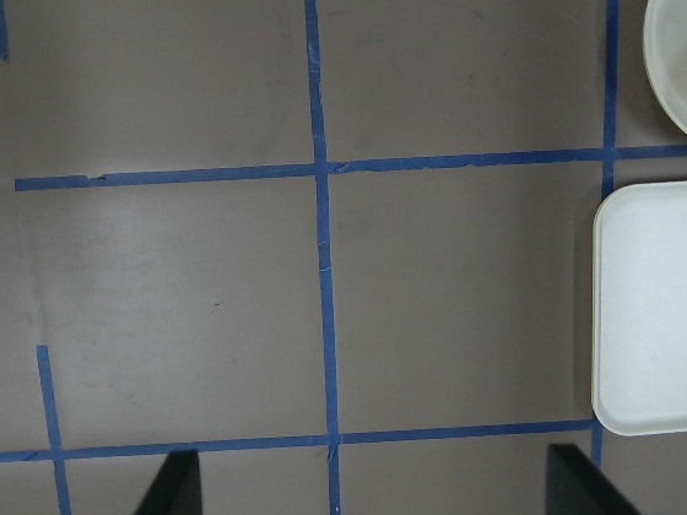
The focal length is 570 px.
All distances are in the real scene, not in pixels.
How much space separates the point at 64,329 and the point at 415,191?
0.320m

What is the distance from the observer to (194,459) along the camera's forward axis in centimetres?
13.4

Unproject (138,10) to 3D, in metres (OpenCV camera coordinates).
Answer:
(-0.160, -0.192, 0.438)

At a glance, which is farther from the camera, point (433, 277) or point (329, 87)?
point (433, 277)

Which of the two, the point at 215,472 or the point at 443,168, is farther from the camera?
the point at 215,472

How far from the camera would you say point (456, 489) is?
527 mm

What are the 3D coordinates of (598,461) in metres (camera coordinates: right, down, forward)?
(0.232, 0.187, 0.528)

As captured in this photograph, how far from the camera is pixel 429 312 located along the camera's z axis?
1.622 feet

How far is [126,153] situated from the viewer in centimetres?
45.7

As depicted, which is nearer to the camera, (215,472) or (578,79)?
(578,79)

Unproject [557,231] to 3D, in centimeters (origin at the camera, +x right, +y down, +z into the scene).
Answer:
(18.0, -2.2, 48.6)

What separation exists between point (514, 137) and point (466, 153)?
0.134 ft

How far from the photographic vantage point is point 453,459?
1.709 ft

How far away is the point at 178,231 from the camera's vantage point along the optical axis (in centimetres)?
47.1

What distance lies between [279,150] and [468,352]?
23.8 cm

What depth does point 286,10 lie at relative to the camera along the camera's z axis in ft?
1.456

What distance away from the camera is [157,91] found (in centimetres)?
45.0

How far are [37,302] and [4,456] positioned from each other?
14.9 cm

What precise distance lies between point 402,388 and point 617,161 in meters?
0.263

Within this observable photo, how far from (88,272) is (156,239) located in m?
0.064

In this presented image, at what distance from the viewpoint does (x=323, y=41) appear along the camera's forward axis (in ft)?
1.474
